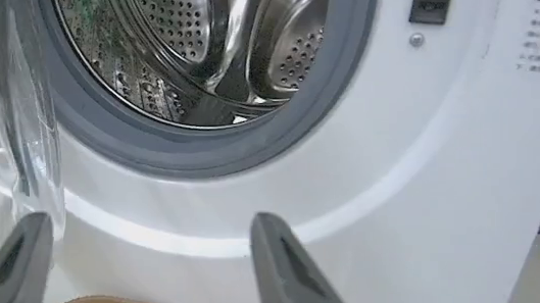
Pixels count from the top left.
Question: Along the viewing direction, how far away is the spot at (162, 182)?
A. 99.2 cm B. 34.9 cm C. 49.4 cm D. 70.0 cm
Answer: C

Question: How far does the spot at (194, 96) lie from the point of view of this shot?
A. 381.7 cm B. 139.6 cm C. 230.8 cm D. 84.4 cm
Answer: D

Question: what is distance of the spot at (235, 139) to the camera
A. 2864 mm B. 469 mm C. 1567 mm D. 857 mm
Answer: B

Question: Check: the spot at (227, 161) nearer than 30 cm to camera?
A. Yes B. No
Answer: B

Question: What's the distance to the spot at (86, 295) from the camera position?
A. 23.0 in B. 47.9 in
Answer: A

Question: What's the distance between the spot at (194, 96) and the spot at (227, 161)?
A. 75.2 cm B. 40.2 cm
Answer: B

